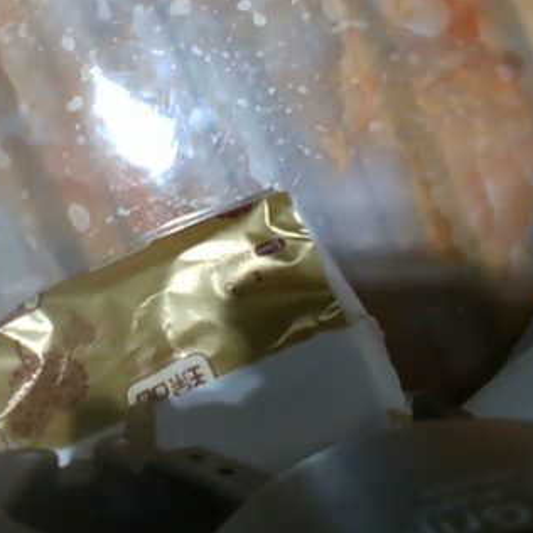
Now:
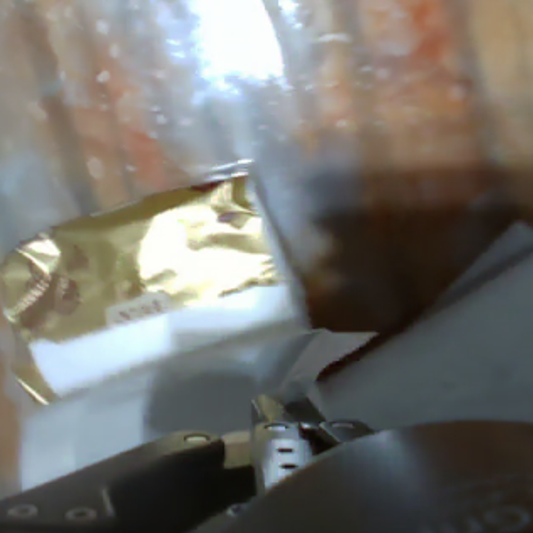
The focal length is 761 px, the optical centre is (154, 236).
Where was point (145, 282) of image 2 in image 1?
[175, 345]
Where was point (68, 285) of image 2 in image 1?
[69, 367]
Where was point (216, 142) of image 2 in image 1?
[226, 167]
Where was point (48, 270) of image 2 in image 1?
[40, 351]
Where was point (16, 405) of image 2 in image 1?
out of view
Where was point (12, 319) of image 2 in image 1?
out of view
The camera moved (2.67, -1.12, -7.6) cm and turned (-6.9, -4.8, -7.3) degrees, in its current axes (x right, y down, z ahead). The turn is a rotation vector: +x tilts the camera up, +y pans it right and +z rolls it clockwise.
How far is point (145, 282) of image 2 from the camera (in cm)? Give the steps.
Match in image 1: (175, 345)
Lens distortion: small
Without the rotation = (175, 345) rotated by (6.9, 4.8, 7.3) degrees = (230, 259)
Disparity in x = 230 - 145 = 85 px
Pixels from centre = 230 - 154 = 76 px
Depth = (focal length × move right - pixels from centre × move ahead) / disparity = (761 × 2.67 - 76 × (-7.6)) / 85 = (2031.87 - (-577.6)) / 85 = 2609.47 / 85 = 30.7 cm
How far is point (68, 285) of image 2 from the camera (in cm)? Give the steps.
Match in image 1: (69, 367)
Lens distortion: small
Without the rotation = (69, 367) rotated by (6.9, 4.8, 7.3) degrees = (124, 266)
Disparity in x = 124 - 68 = 56 px
Pixels from centre = 124 - 154 = -30 px
Depth = (focal length × move right - pixels from centre × move ahead) / disparity = (761 × 2.67 - (-30) × (-7.6)) / 56 = (2031.87 - 228) / 56 = 1803.87 / 56 = 32.2 cm
